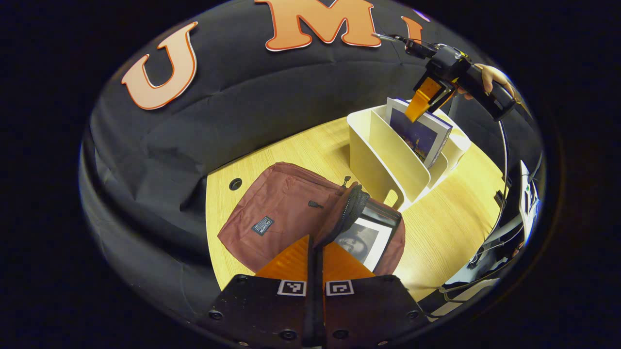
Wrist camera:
distance from camera to the surface at (326, 150) = 47.3 centimeters
nearer item, the surface at (312, 252) vs the blue-covered book at (422, 135) = the surface at (312, 252)
the surface at (245, 158) depth = 52.5 centimeters
the surface at (199, 222) z distance from camera = 46.4 centimeters
